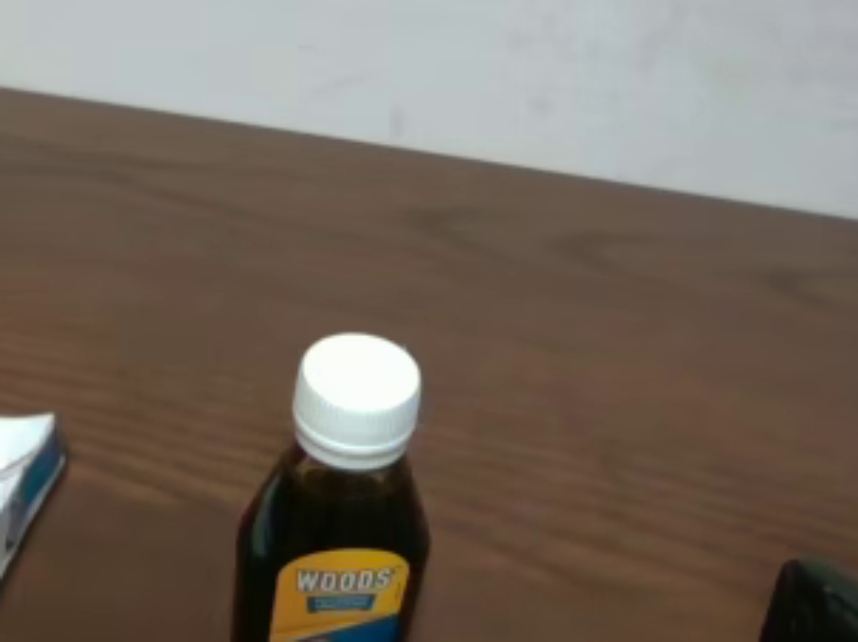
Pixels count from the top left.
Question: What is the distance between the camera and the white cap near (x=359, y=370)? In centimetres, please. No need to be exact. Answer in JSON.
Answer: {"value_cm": 22}

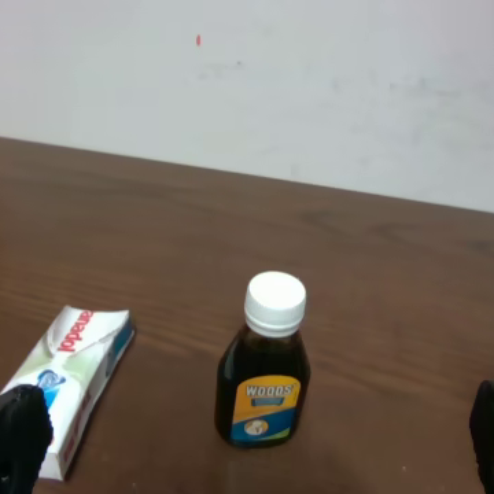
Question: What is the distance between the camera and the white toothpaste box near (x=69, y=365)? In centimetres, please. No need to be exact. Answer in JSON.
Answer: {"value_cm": 27}

